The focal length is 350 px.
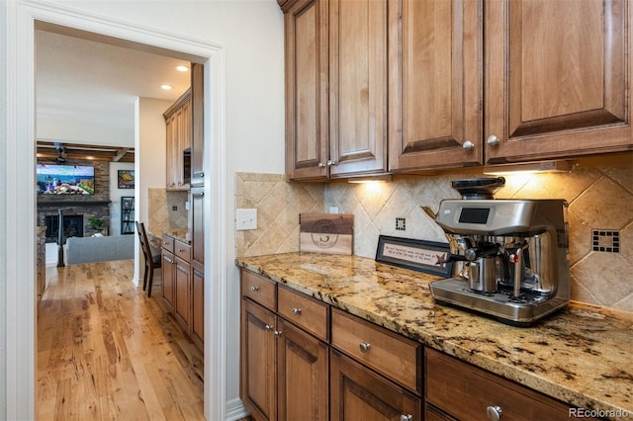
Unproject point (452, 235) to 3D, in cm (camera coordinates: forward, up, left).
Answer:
(110, -8, -43)

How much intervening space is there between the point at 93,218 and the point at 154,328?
878 centimetres

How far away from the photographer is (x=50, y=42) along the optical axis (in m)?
2.93

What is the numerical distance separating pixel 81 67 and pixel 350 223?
3343 millimetres

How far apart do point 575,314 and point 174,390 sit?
224 centimetres

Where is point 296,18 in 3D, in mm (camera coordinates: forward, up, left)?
(1982, 1101, 116)

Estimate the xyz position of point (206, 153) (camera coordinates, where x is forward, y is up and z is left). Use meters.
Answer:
(1.90, 0.31, 0.61)

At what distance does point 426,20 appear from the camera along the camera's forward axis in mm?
1257

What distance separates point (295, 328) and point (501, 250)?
840 millimetres

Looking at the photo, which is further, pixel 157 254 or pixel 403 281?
pixel 157 254

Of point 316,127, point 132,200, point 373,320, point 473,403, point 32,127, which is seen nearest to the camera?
point 473,403

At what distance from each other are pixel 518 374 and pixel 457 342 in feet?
0.49

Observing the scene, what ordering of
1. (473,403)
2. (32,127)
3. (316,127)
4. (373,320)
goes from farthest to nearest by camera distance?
(316,127), (32,127), (373,320), (473,403)

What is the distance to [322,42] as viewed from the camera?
5.82 ft

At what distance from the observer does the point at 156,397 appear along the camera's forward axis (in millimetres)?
2156

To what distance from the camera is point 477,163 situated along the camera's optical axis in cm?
111

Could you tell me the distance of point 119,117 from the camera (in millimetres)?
5602

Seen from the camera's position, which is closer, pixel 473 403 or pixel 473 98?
pixel 473 403

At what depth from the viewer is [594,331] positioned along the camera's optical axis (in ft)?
2.90

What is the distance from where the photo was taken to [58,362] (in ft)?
8.58

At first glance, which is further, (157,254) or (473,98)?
(157,254)

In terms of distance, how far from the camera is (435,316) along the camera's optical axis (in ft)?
3.26

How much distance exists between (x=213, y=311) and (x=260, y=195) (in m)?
0.69
